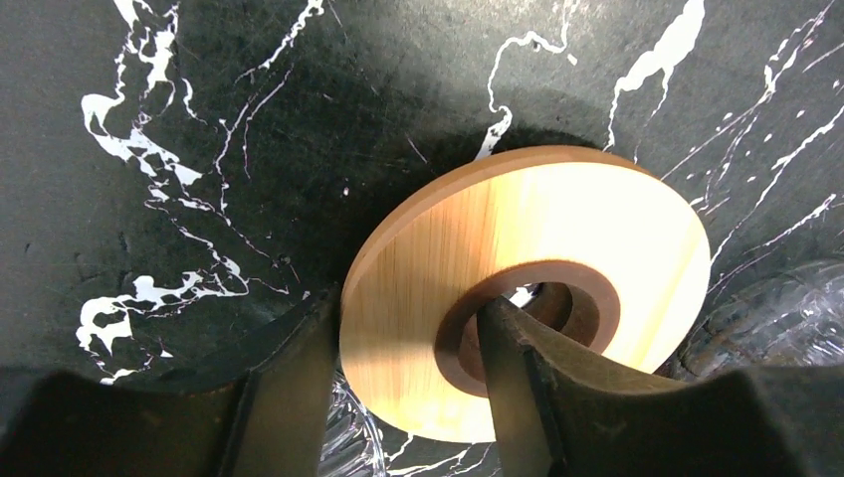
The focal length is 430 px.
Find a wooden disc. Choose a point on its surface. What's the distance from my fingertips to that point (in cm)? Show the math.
Where the fingertips would meet: pixel (407, 294), depth: about 14.9 cm
Wooden disc: pixel (552, 213), depth: about 11.2 cm
Forward = object depth - fingertip depth = 11.2 - 14.9 = -3.7 cm
Right of the fingertips: about 3.8 cm
Down from the fingertips: about -2.5 cm
Straight-line distance = sqrt(forward^2 + right^2 + down^2) = sqrt((-3.7)^2 + 3.8^2 + (-2.5)^2) = 5.9 cm
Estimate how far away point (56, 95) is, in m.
0.103
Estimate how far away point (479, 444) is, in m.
0.218
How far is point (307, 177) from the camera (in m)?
0.124
